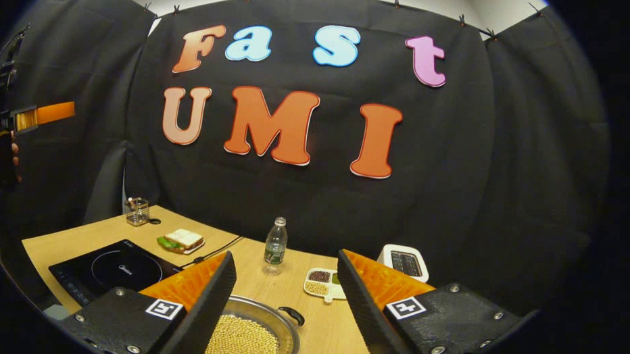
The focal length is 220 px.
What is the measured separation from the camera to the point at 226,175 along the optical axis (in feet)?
2.80

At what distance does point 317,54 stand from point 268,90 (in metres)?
0.26

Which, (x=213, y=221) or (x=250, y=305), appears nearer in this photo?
(x=250, y=305)

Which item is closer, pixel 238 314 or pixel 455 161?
pixel 238 314

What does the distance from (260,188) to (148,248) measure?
0.51 meters

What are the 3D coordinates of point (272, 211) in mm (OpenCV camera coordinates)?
(-172, 160, 866)

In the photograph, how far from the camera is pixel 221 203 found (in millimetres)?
881

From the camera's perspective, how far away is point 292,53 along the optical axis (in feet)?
2.44

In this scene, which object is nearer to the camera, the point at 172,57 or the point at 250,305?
the point at 250,305

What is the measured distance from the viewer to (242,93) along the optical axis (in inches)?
30.82

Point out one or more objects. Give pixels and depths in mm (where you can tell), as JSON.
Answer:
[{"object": "small dark handle", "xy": [291, 313], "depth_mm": 399}, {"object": "pot", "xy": [247, 344]}]

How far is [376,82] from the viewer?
735 millimetres

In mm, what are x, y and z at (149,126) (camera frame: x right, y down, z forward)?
(-825, -275, 835)

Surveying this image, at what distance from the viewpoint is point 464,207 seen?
749 mm

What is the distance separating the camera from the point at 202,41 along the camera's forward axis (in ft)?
2.43

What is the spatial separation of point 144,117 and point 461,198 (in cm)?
155.2

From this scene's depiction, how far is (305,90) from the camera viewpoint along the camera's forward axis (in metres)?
0.76

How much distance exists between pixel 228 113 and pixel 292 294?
78.4 cm
